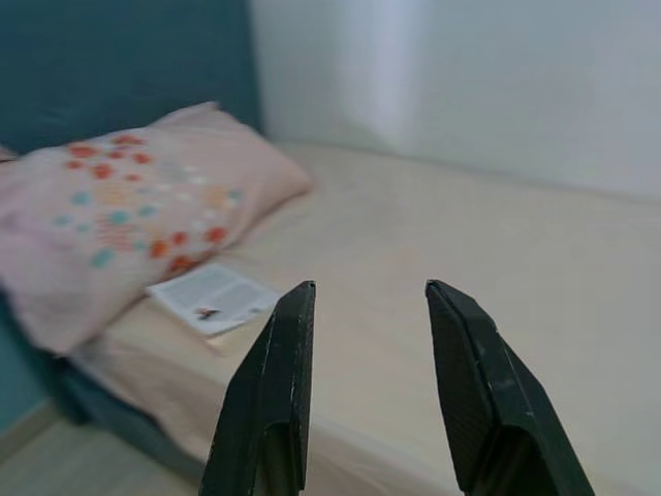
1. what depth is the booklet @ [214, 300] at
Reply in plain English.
The distance from the camera to the booklet @ [214, 300] comes out to 69.9 cm.
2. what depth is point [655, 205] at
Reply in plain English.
The distance from the camera to point [655, 205] comes out to 90.5 cm.
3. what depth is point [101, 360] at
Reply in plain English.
The distance from the camera to point [101, 360] comes out to 71.5 cm.
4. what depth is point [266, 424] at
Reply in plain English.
The distance from the camera to point [266, 424] comes out to 6.7 cm.
